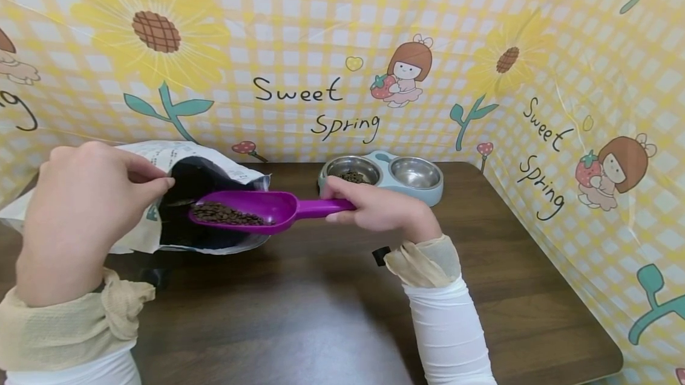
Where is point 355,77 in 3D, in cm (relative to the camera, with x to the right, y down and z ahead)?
(2.6, -23.7, 56.0)

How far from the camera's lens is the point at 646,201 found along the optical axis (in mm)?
377

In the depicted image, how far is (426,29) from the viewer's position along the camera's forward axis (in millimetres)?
522

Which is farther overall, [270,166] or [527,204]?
[270,166]

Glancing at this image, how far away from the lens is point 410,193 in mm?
606

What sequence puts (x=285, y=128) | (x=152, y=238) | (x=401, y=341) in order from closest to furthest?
(x=152, y=238) → (x=401, y=341) → (x=285, y=128)

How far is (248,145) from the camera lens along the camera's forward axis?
666mm

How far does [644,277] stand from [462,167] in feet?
1.639

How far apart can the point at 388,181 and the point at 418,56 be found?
27.6cm

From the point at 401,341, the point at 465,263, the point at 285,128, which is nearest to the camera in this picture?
the point at 401,341

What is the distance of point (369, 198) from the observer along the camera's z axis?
0.370 metres

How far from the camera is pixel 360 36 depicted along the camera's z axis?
1.643 ft

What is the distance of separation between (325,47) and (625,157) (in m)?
0.502

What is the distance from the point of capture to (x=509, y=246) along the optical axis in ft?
1.989

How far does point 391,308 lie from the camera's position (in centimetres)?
49.8

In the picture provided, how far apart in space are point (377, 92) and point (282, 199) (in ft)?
1.069

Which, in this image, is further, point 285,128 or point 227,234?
point 285,128

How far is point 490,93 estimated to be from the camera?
0.659 meters

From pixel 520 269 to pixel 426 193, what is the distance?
254 millimetres

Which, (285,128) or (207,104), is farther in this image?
(285,128)

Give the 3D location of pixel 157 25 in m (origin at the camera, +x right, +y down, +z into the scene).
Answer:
(-0.254, -0.256, 0.442)

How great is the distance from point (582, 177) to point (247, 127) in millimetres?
638

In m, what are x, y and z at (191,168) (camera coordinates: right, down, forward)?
(-0.273, -0.047, 0.566)
